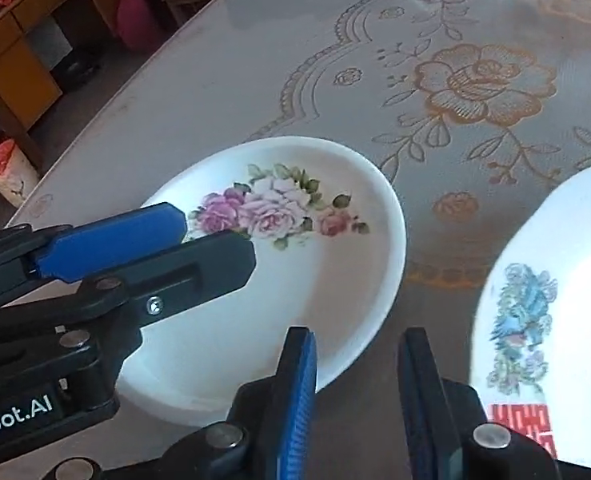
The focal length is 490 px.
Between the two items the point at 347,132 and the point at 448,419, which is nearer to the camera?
the point at 448,419

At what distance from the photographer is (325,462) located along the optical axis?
0.580 ft

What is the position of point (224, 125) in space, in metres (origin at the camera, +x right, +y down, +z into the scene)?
(-0.052, -0.081, 0.343)

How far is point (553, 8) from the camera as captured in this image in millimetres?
303

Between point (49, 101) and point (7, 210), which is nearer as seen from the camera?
point (7, 210)

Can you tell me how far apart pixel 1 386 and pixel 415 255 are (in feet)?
0.589

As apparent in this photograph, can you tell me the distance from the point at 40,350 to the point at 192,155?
0.838ft

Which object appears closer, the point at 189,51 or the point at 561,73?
the point at 561,73

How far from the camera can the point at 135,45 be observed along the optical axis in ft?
7.824

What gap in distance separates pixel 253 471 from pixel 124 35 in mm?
2774

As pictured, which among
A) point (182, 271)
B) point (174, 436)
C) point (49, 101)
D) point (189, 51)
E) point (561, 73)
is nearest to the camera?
point (182, 271)

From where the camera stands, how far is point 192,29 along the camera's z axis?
1.620 feet

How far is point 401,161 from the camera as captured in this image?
0.853 feet

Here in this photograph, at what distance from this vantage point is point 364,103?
0.994 feet

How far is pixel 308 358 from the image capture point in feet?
0.365

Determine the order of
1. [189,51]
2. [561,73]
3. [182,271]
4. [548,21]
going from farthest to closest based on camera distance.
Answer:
[189,51] > [548,21] > [561,73] > [182,271]

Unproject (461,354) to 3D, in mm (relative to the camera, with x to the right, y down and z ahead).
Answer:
(65, 46, 183)

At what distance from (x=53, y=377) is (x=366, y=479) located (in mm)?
124

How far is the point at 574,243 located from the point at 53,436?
0.169 meters

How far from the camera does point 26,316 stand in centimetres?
10.8

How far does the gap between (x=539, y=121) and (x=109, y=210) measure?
284 mm

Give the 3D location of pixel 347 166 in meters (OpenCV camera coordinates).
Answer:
(0.025, -0.035, 0.235)

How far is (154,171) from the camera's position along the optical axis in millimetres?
340
